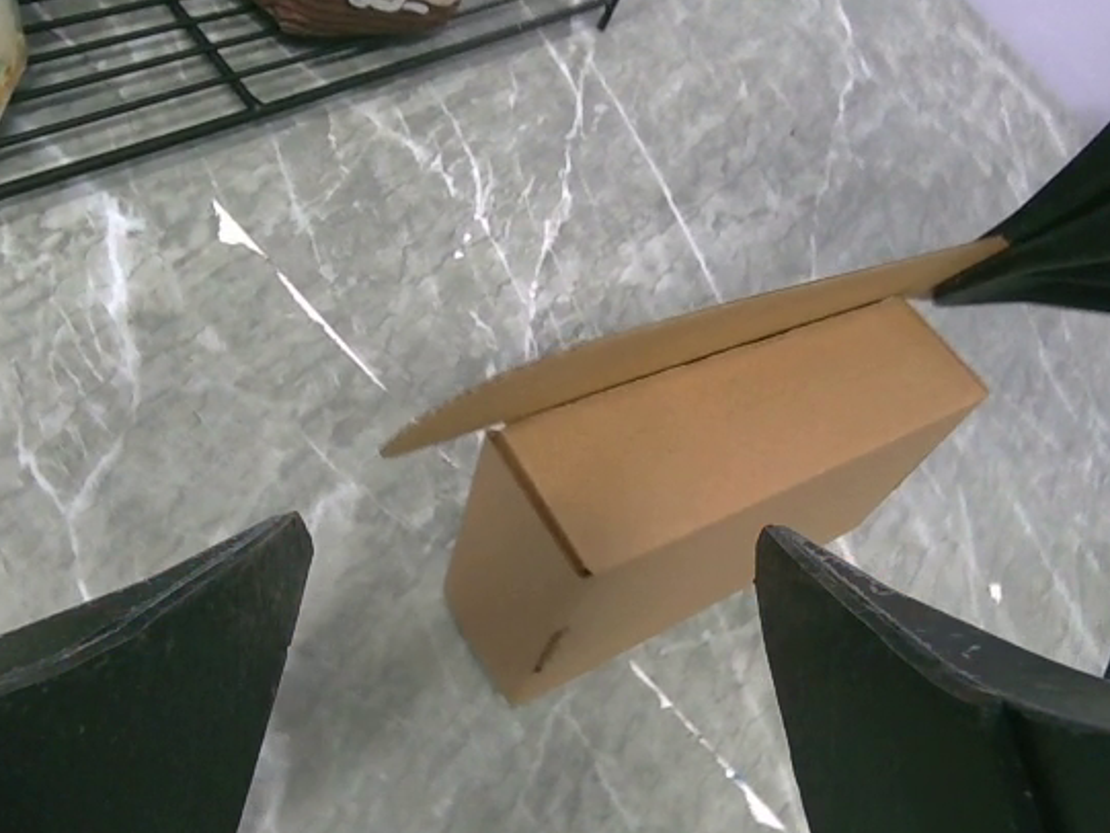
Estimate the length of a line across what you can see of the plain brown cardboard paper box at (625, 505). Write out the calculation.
True span ≈ 19.8 cm
Opposite edges: (447, 600), (938, 339)
Span in pixels = sqrt((938 - 447)^2 + (600 - 339)^2) = 556 px
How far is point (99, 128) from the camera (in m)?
0.30
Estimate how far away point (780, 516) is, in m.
0.26
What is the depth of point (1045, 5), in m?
0.62
